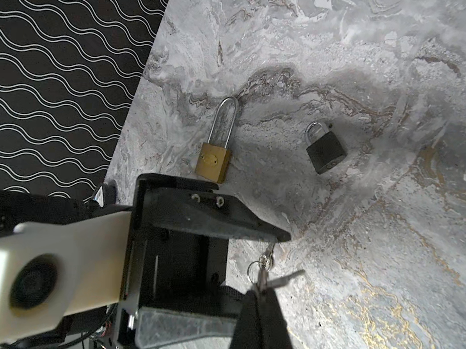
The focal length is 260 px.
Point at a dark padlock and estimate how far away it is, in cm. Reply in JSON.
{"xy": [326, 153], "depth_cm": 25.5}
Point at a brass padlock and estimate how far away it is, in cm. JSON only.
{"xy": [214, 156], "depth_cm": 36.0}
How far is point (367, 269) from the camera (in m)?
0.219
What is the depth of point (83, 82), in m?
0.615
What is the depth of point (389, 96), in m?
0.241
